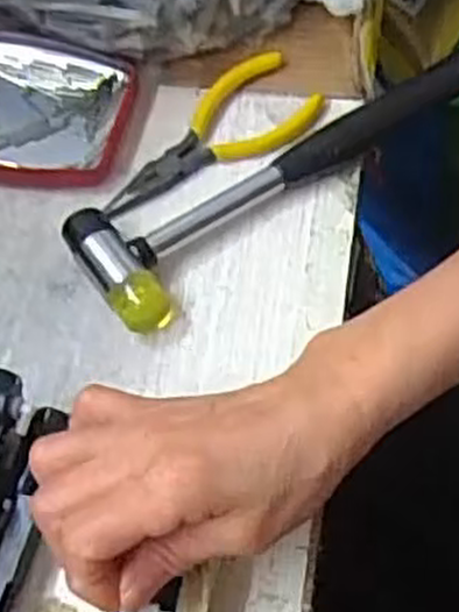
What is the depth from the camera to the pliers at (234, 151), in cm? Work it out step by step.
Opposite edges: (102, 208), (324, 97)
Actual size across the view: about 12.3 cm
Size in the image = sqrt((324 - 102)^2 + (208 - 97)^2) = 248 px
Focal length: about 900 px
Distance from the camera = focal length * actual size / size in the image = 900 * 12.3 / 248 = 44.6 cm
